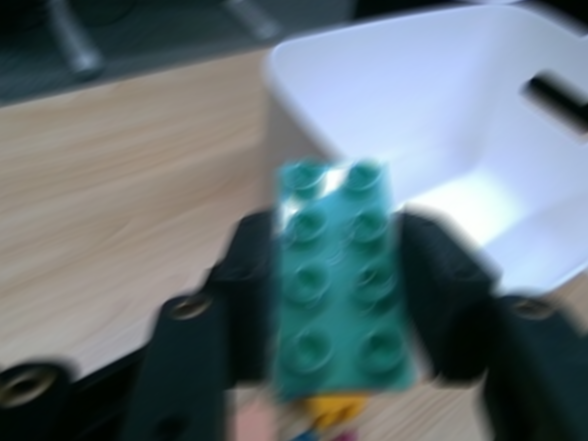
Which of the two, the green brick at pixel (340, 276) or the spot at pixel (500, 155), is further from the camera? The spot at pixel (500, 155).
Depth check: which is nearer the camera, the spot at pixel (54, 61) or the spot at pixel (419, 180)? The spot at pixel (419, 180).
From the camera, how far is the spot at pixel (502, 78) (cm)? Approximately 34.6 centimeters.
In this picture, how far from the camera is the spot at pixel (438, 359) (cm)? Approximately 7.8 centimeters.
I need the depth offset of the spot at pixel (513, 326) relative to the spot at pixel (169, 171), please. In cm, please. Approximately -28.1 centimeters.
